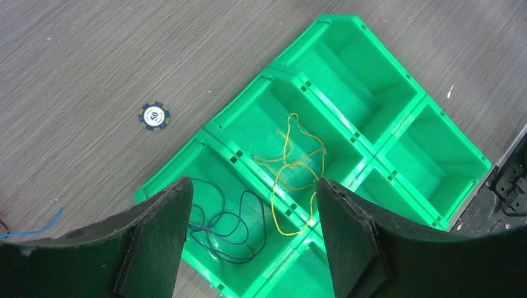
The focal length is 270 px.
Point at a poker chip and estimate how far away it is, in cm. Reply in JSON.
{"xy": [154, 114], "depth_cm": 36.7}
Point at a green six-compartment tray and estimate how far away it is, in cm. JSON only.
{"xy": [403, 158], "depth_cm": 43.4}
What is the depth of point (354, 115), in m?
0.423
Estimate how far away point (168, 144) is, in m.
0.370
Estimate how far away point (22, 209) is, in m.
0.332
